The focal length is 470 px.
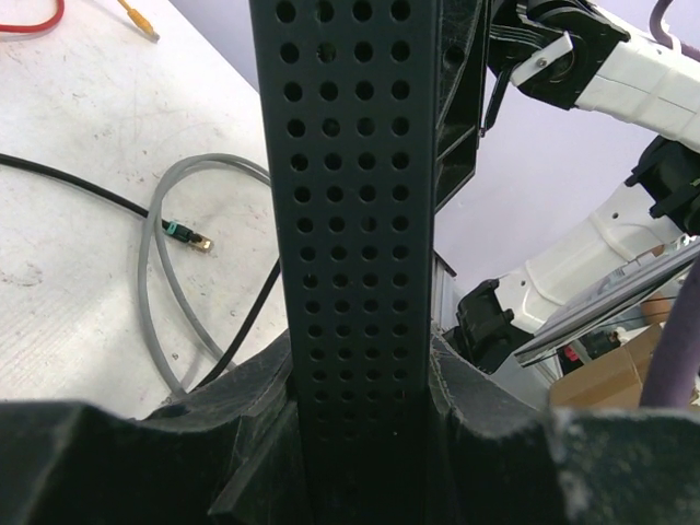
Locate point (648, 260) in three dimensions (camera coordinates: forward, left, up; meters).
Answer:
(0.813, -0.539, 0.003)

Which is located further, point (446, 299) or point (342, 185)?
point (446, 299)

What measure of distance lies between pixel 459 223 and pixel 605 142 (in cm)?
26.9

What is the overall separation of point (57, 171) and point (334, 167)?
386mm

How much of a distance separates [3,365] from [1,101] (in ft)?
0.748

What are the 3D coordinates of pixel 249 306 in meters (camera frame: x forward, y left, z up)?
(0.458, 0.094, -0.042)

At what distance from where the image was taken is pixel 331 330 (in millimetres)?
89

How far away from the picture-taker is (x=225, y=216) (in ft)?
1.683

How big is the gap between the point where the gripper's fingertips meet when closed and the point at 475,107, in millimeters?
126

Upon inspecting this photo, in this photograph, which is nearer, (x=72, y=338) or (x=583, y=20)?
(x=583, y=20)

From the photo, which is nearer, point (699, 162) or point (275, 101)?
point (275, 101)

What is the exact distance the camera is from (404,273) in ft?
0.275

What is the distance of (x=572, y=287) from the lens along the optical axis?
0.502 metres

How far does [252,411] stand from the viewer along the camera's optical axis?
74 mm

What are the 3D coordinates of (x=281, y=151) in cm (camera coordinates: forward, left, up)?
(7.6, 1.1, 1.8)

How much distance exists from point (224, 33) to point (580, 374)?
0.882 metres

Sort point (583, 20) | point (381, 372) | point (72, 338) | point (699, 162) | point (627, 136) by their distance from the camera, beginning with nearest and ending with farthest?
point (381, 372)
point (583, 20)
point (72, 338)
point (699, 162)
point (627, 136)

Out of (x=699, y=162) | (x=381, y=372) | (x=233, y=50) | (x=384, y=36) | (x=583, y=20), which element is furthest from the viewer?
(x=233, y=50)

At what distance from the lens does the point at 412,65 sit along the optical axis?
0.070 meters

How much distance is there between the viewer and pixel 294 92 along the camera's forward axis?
2.89 inches

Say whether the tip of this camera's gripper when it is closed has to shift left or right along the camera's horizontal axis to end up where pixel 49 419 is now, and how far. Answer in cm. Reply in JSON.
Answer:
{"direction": "left", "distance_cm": 2.8}

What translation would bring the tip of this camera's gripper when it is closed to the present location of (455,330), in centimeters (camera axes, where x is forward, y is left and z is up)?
(45.0, -13.0, -6.9)

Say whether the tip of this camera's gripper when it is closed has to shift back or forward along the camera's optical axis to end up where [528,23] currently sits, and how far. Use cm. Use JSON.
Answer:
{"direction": "forward", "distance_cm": 12.0}

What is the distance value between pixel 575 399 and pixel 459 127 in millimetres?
779

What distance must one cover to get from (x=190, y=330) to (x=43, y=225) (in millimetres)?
129

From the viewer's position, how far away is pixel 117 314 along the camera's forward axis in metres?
0.356

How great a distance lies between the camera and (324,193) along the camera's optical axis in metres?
0.078
